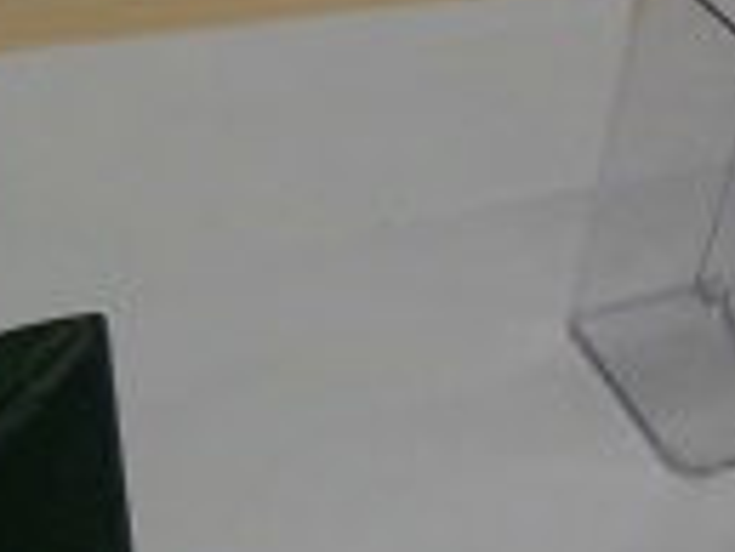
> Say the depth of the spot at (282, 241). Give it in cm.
33 centimetres
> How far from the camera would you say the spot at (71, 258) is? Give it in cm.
32 centimetres
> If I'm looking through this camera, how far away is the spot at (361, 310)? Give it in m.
0.31 metres
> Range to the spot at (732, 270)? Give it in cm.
24 centimetres
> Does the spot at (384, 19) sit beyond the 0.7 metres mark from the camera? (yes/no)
No
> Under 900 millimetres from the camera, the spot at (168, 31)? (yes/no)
Yes
